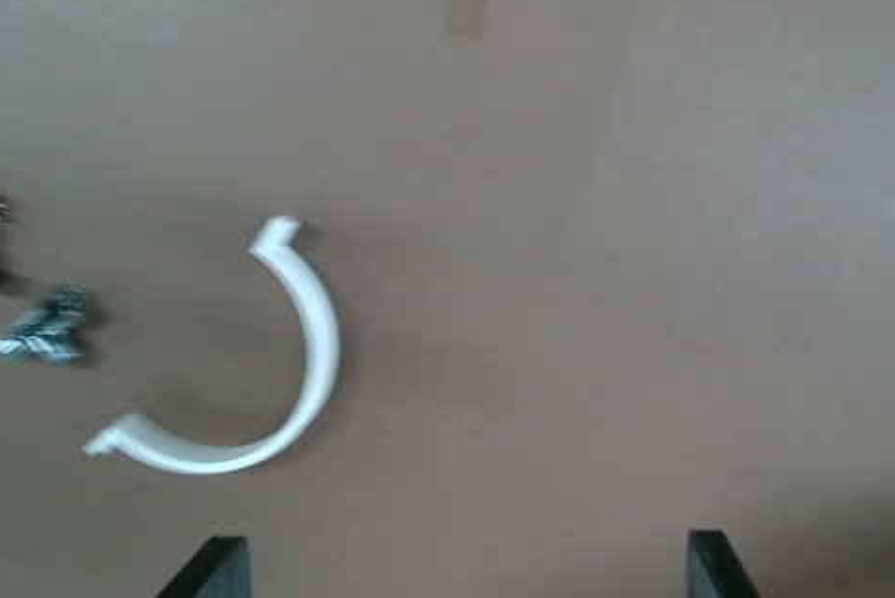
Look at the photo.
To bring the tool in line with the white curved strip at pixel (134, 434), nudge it left.
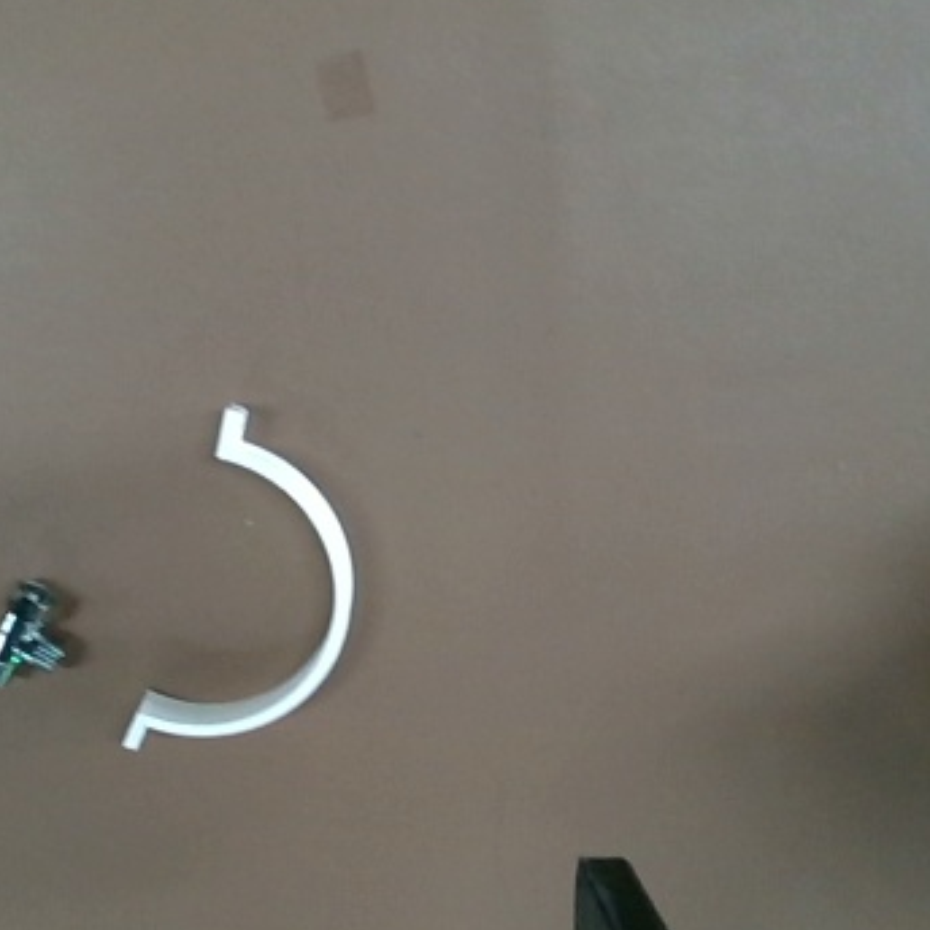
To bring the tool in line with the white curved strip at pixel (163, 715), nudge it left.
